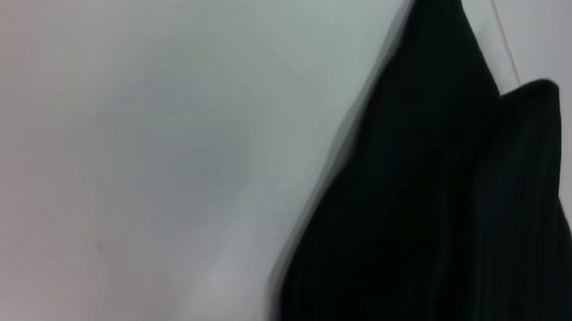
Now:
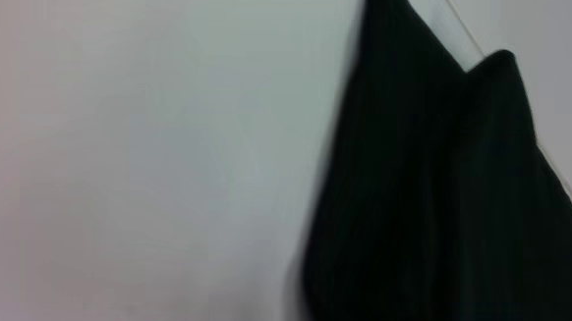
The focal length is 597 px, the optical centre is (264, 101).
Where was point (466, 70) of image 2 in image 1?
[501, 92]
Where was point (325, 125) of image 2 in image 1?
[345, 111]
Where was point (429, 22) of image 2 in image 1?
[475, 31]
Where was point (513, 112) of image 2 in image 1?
[543, 147]
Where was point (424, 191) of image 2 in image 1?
[434, 208]
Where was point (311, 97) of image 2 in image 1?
[337, 77]
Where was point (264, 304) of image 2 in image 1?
[237, 291]
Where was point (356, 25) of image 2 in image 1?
[401, 12]
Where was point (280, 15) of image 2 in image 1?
out of view
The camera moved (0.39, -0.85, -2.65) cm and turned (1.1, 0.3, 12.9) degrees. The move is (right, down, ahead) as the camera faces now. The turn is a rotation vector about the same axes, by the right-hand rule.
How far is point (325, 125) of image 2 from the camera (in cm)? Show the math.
Same point in image 1: (345, 111)
Lens distortion: small
Corrected for the turn = (345, 111) rotated by (-1.1, -0.3, -12.9) degrees = (343, 104)
Disparity in y = 104 - 125 = -21 px
Pixels from centre = 104 - 101 = 3 px
Depth = (focal length · move down - pixels from centre · move ahead) / disparity = (597 · (-0.85) - 3 · (-2.65)) / (-21) = (-507.45 - (-7.95)) / (-21) = -499.5 / (-21) = 23.8 cm
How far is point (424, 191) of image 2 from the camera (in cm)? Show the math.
Same point in image 1: (434, 208)
Lens distortion: small
Corrected for the turn = (434, 208) rotated by (-1.1, -0.3, -12.9) degrees = (452, 179)
Disparity in x = 452 - 424 = 28 px
Pixels from centre = 452 - 264 = 188 px
Depth = (focal length · move right - pixels from centre · move ahead) / disparity = (597 · 0.39 - 188 · (-2.65)) / 28 = (232.83 - (-498.2)) / 28 = 731.03 / 28 = 26.1 cm
